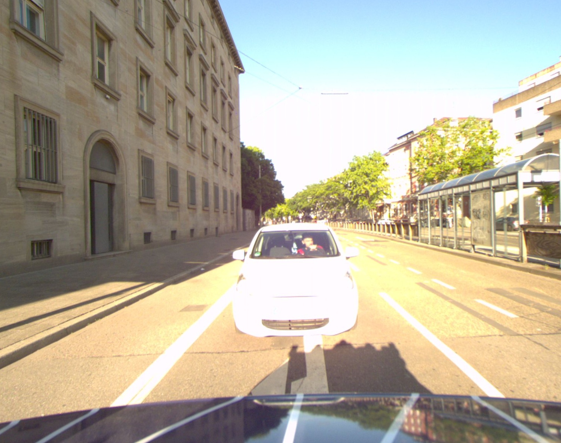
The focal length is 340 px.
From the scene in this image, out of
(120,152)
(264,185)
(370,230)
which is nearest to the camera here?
(120,152)

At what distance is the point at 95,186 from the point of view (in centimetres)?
1312

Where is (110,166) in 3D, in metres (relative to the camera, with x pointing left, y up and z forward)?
(6.75, 2.19, 14.12)

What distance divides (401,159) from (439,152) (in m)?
23.3

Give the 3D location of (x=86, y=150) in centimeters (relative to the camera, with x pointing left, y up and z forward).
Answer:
(661, 244, 1216)

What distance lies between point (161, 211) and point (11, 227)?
923 centimetres

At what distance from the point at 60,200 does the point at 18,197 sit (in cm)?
150

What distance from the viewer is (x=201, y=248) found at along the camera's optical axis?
1891 centimetres

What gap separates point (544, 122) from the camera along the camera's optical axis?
34.8 metres

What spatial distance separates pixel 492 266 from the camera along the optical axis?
381 inches

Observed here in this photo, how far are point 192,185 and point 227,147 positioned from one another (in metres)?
11.9

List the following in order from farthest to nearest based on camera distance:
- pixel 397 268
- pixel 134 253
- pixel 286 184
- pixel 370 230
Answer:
pixel 286 184 → pixel 370 230 → pixel 134 253 → pixel 397 268

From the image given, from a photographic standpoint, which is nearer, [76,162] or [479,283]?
[479,283]

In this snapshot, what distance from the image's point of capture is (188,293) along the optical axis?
829 cm

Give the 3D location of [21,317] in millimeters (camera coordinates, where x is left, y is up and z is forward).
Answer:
(4326, -1620, 5983)

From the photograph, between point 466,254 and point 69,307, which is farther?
point 466,254

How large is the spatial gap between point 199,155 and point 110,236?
1210 centimetres

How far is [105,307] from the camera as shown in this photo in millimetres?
6735

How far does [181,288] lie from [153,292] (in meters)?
0.91

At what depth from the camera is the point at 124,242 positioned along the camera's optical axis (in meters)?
14.6

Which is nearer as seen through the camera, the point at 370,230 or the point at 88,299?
the point at 88,299

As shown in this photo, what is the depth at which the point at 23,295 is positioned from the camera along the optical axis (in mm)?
7557

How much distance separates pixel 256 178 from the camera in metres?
60.0
